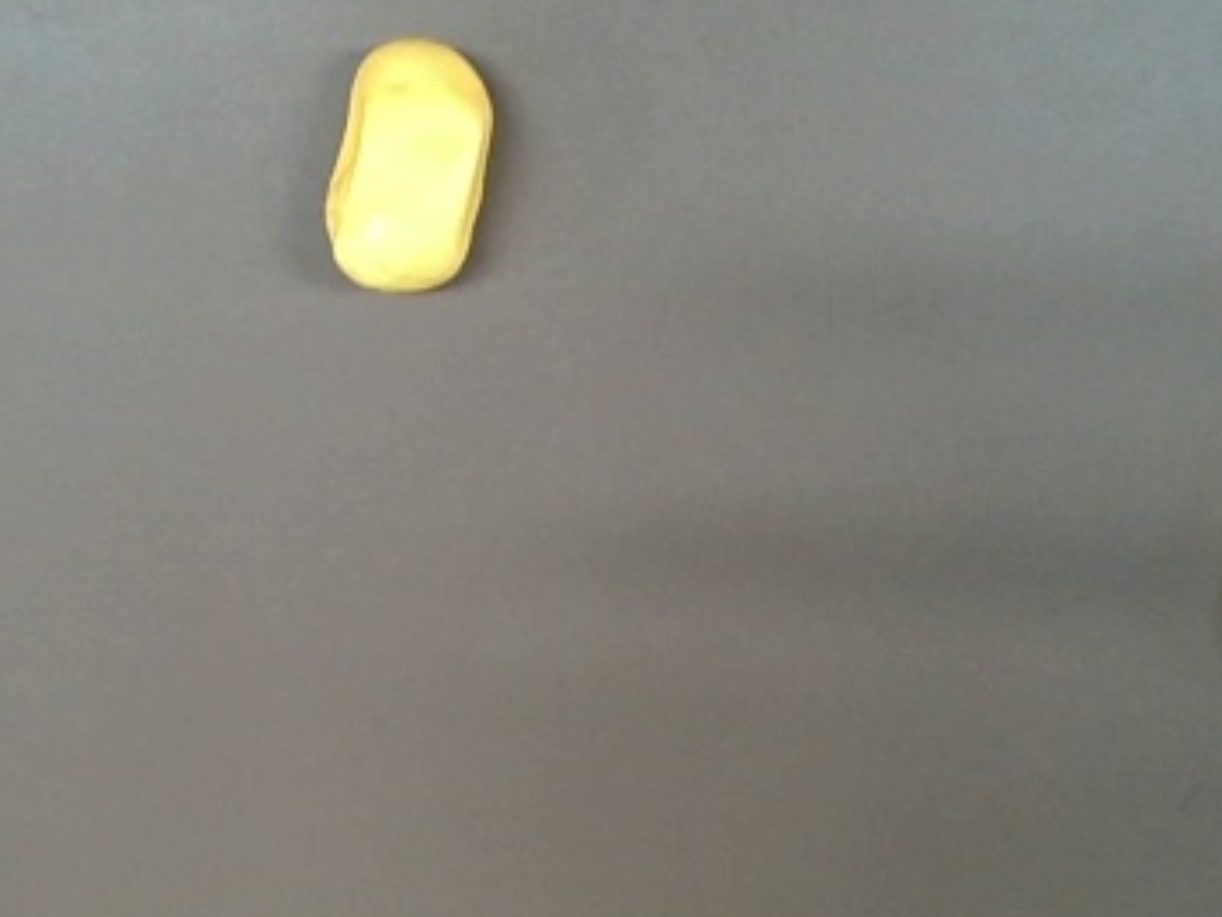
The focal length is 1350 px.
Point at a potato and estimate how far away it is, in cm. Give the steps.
Location: (407, 168)
Endpoints: (384, 289), (441, 42)
Size in the image = √((441 − 384)² + (289 − 42)²) = 253 px
True size ≈ 9.3 cm
Depth = focal length × true size ÷ size in the image = 1350 × 9.3 ÷ 253 = 49.6 cm
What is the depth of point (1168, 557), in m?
0.582
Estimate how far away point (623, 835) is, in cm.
63.6
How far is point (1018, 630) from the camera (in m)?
0.595
